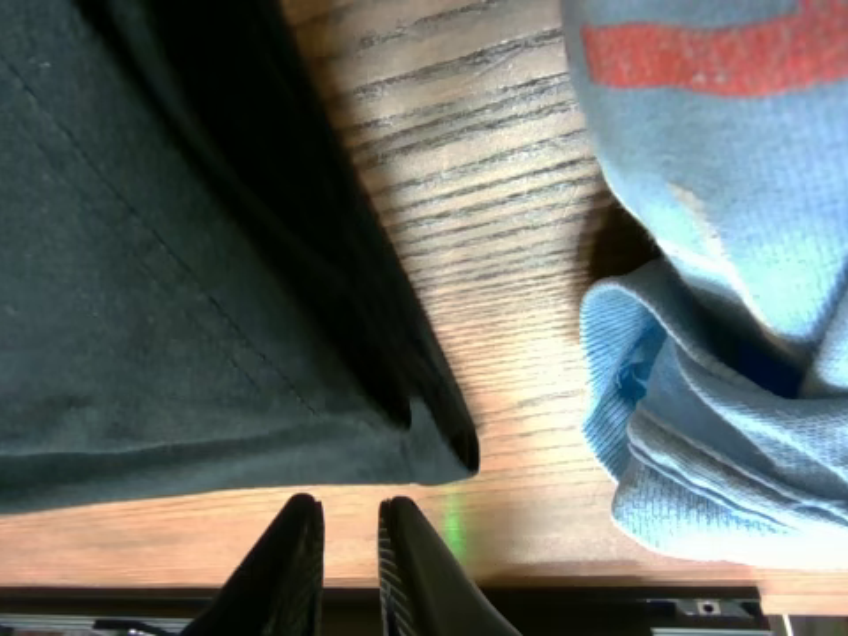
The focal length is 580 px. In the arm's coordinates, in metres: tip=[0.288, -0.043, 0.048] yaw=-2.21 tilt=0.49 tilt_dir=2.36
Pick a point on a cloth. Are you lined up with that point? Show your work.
Cloth: pixel (748, 96)
Going straight down, the gripper lands at: (366, 284)
Gap right in the picture ≈ 0.031 m
Gap up in the picture ≈ 0.072 m
Picture right, in the arm's axes = (cos(yaw), sin(yaw)) = (cos(-2.21), sin(-2.21)) = (-0.597, -0.803)
Picture up, in the arm's axes = (-sin(yaw), cos(yaw)) = (0.803, -0.597)
Move = gap right · picture right + gap up · picture up = 0.031 · (-0.597, -0.803) + 0.072 · (0.803, -0.597) = (0.039, -0.068) m
Target = tip + move = (0.288, -0.043) + (0.039, -0.068) = (0.327, -0.111) m
Distance to move = √(0.039² + (-0.068)²) = 0.078 m
Lined up (within 0.02 m)? 0.078 ≥ 0.02, so no
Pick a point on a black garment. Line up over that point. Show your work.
Black garment: pixel (108, 317)
Going straight down, the gripper lands at: (366, 284)
Gap right in the picture ≈ -0.060 m
Gap up in the picture ≈ -0.011 m
Picture right, in the arm's axes = (cos(yaw), sin(yaw)) = (cos(-2.21), sin(-2.21)) = (-0.597, -0.803)
Picture up, in the arm's axes = (-sin(yaw), cos(yaw)) = (0.803, -0.597)
Move = gap right · picture right + gap up · picture up = -0.060 · (-0.597, -0.803) + (-0.011) · (0.803, -0.597) = (0.027, 0.055) m
Target = tip + move = (0.288, -0.043) + (0.027, 0.055) = (0.315, 0.012) m
Distance to move = √(0.027² + 0.055²) = 0.061 m
Lined up to begin with (within 0.02 m)? 0.061 ≥ 0.02, so no
